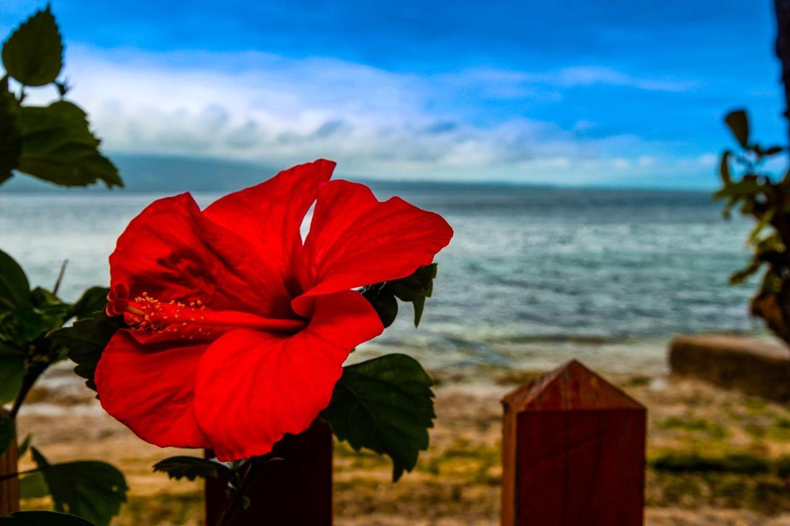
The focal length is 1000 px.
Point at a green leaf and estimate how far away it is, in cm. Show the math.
Position in the image: (384, 409)
Edges: (355, 365), (415, 463)
Apparent span = √((415 - 355)² + (463 - 365)²) = 115 px
True span ≈ 4.7 cm
Distance = focal length × true span / apparent span = 1000 × 4.7 / 115 = 40.9 cm
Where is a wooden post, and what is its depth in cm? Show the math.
Position in the image: (573, 452)
Edges: (565, 365), (579, 525)
Apparent span = √((579 - 565)² + (525 - 365)²) = 161 px
True span ≈ 9.3 cm
Distance = focal length × true span / apparent span = 1000 × 9.3 / 161 = 57.8 cm
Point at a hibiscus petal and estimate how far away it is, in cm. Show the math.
Position in the image: (277, 376)
Edges: (203, 431), (370, 306)
Apparent span = √((370 - 203)² + (431 - 306)²) = 209 px
True span ≈ 6.8 cm
Distance = focal length × true span / apparent span = 1000 × 6.8 / 209 = 32.5 cm
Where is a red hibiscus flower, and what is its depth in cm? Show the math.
Position in the image: (250, 308)
Edges: (107, 409), (401, 200)
Apparent span = √((401 - 107)² + (409 - 200)²) = 361 px
True span ≈ 12.7 cm
Distance = focal length × true span / apparent span = 1000 × 12.7 / 361 = 35.2 cm
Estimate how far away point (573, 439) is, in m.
0.576
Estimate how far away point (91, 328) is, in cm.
36.4
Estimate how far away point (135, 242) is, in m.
0.367
